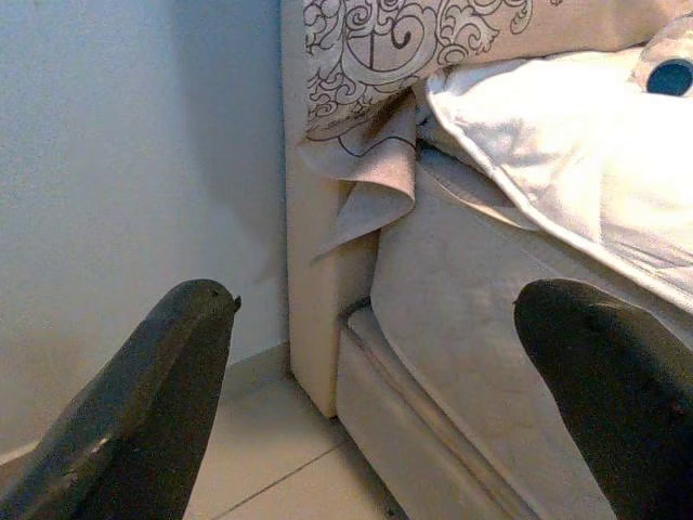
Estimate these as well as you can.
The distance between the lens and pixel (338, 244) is 519 millimeters.
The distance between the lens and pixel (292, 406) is 775 millimeters.
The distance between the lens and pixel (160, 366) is 66 millimeters.
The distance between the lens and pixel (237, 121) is 543 millimeters.
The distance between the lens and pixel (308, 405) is 780 millimeters.
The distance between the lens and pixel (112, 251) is 552 millimeters.
